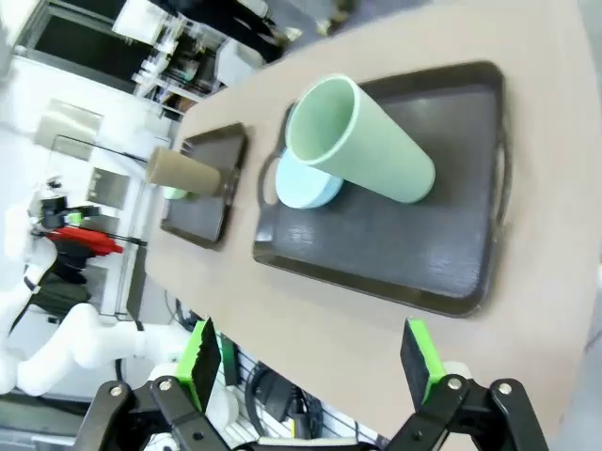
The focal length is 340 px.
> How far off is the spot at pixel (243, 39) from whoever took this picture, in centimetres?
223.8 centimetres
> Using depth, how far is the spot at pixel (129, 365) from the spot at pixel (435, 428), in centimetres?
448.2 centimetres
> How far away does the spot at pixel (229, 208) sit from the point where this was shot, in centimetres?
70.5 centimetres
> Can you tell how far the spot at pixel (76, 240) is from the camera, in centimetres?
328.8 centimetres
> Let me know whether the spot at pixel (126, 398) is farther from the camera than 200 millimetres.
no
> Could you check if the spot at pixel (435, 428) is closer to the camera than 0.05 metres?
no
